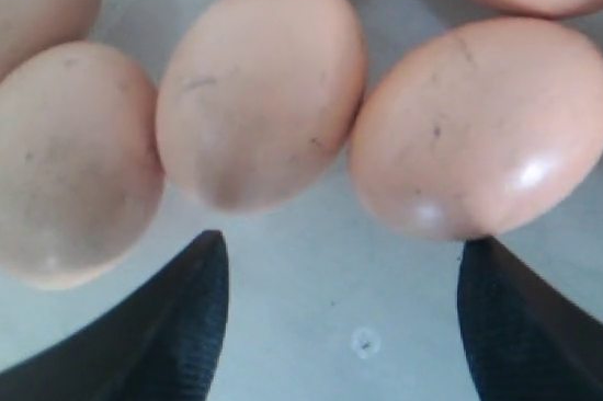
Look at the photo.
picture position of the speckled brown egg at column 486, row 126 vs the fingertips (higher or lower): Higher.
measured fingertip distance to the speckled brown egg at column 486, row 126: 0.046 meters.
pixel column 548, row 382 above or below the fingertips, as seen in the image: Below.
